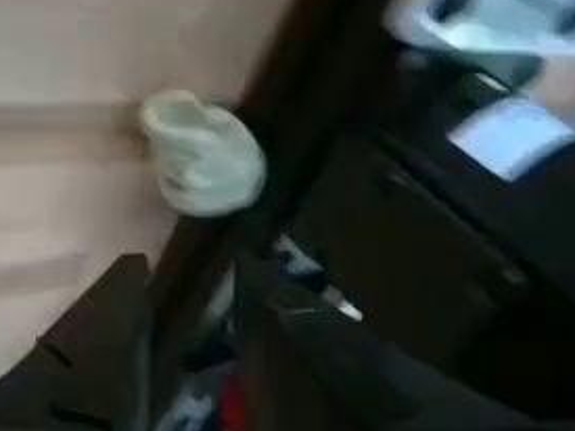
estimated 3D distance, the point at [325, 130] to the pale greenish-grey trinket at [203, 149] (centimetres)	2.6
point-to-point distance the point at [243, 124]–the point at [235, 216] (centimetres)	2.1
depth excess of the point at [243, 124] over the pale greenish-grey trinket at [203, 149] (centimetres)	2.1
the point at [557, 201] camera range (centimetres)	12.7
3D dist the point at [375, 103] to the point at [356, 373] (centimetres)	7.7
distance camera to the point at [375, 103] (centimetres)	13.8
